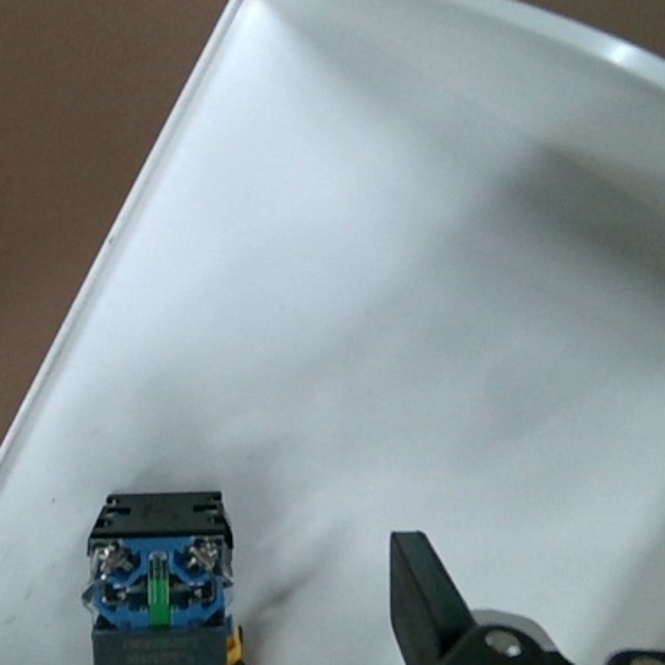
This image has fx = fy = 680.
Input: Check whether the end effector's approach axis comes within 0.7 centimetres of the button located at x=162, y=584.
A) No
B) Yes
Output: A
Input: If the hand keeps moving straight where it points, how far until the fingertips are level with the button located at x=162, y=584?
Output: 0.9 centimetres.
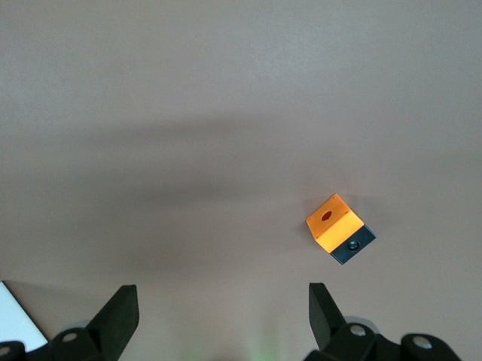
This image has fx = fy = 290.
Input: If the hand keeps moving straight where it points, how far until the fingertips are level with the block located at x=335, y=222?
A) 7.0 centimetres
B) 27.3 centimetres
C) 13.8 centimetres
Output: B
